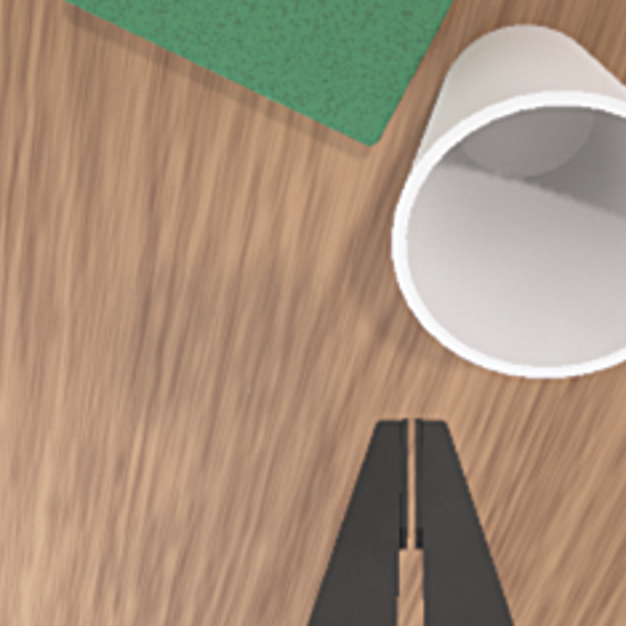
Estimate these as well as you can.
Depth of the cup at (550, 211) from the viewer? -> 282 millimeters
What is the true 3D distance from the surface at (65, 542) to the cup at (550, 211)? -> 254 millimeters
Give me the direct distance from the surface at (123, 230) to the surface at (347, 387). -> 100 millimeters
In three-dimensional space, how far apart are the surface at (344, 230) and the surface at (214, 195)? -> 46 millimeters
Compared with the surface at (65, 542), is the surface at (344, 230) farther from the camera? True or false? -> false
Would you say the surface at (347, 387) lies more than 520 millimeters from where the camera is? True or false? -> false
